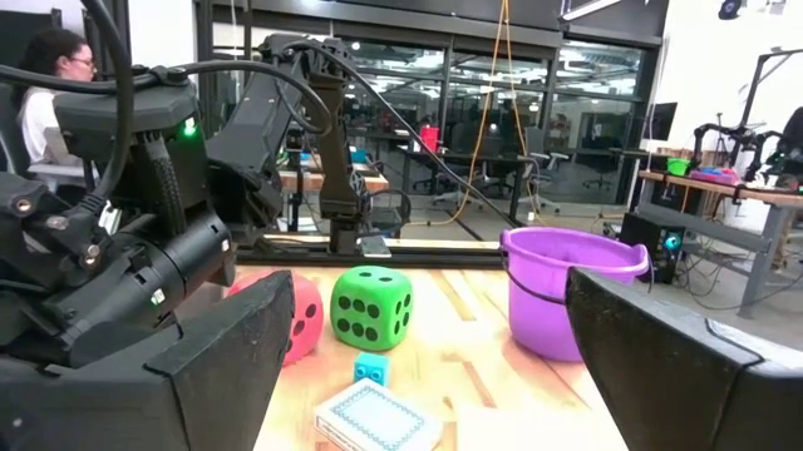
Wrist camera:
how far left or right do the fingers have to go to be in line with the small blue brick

1.5 in left

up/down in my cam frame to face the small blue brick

down

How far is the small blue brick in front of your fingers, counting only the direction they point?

8.8 in

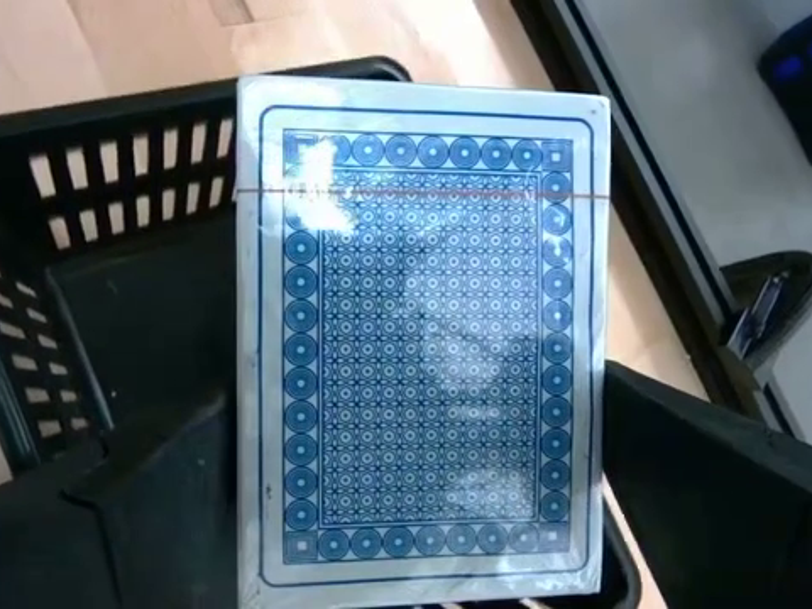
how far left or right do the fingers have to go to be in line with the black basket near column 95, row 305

3.5 in left

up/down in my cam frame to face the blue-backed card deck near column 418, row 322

up

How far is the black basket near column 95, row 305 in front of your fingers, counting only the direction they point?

1.9 in

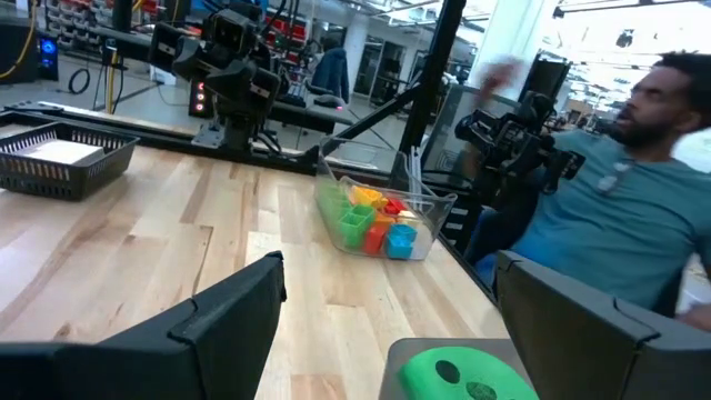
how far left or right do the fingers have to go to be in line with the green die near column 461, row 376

2.0 in right

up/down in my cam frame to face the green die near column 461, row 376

down

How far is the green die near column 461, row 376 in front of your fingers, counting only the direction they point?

2.8 in

